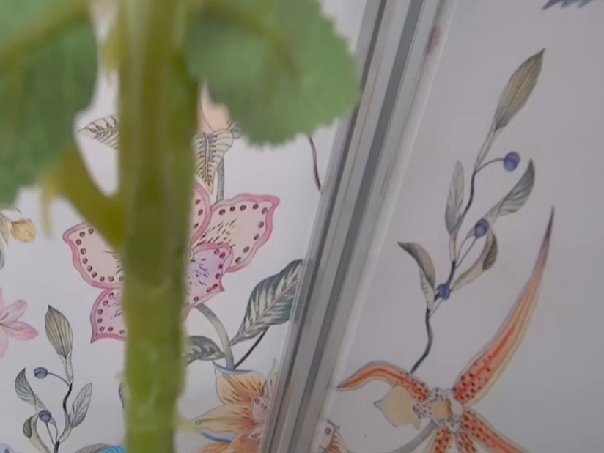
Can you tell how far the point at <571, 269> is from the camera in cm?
28.8 cm

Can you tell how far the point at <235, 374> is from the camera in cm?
46.4 cm

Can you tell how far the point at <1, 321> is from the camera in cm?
34.1 cm

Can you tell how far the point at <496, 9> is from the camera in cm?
33.5 cm

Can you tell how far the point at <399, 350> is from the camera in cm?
39.0 cm

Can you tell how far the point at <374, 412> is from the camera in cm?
40.9 cm

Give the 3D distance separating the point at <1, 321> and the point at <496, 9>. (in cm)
38.0 cm

